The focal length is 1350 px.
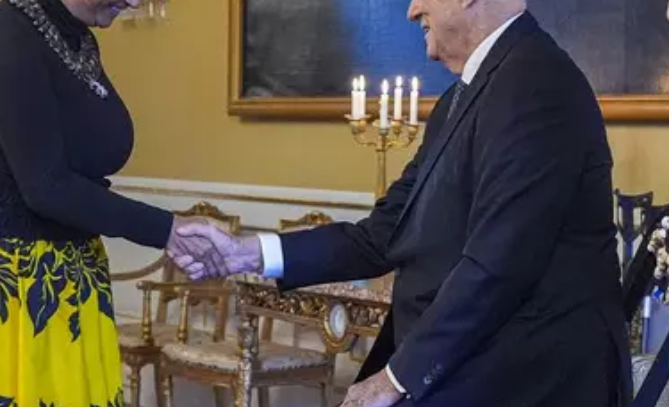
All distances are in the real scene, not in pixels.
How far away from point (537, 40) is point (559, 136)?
197 millimetres

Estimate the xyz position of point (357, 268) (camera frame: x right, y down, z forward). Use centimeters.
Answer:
(5, 13, 263)

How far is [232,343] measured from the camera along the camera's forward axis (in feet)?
16.3

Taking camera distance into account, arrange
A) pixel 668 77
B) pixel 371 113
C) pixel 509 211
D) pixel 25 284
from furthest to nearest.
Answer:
pixel 371 113 → pixel 668 77 → pixel 25 284 → pixel 509 211

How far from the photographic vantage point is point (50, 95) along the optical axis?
8.09 ft

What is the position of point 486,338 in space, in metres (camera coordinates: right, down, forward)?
(0.24, 0.22, 2.16)

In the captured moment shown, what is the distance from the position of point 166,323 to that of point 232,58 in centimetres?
115

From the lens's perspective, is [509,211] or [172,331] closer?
[509,211]

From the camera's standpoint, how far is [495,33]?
7.58ft

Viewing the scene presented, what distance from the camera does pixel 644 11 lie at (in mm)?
3876

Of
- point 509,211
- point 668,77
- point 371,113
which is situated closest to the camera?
point 509,211

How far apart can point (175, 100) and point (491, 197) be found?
13.3ft

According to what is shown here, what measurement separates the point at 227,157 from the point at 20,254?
10.5 feet

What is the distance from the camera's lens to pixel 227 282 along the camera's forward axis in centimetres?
516

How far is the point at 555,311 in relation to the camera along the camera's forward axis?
7.11 ft

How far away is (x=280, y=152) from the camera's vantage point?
17.7 feet

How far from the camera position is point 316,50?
516 centimetres

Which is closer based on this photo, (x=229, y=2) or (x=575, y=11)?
(x=575, y=11)

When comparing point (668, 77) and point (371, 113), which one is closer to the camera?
point (668, 77)

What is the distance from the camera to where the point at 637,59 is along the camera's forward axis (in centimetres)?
392

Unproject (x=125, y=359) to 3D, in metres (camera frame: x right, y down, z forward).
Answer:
(-0.80, 0.60, 5.20)

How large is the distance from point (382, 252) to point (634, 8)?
165 cm

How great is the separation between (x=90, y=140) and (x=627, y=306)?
1.05 m
